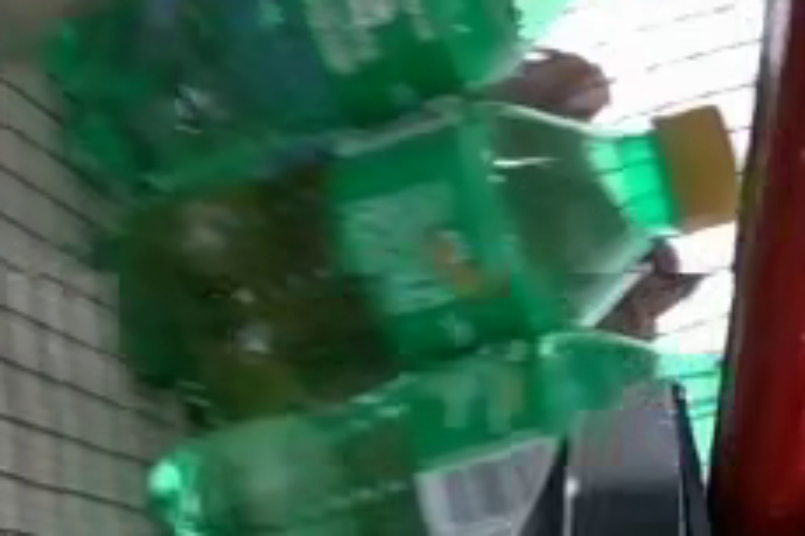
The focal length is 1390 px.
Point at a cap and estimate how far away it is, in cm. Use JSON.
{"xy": [698, 141], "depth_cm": 35.4}
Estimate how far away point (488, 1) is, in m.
0.360
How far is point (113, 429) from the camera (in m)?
0.348
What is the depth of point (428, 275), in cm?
33.2
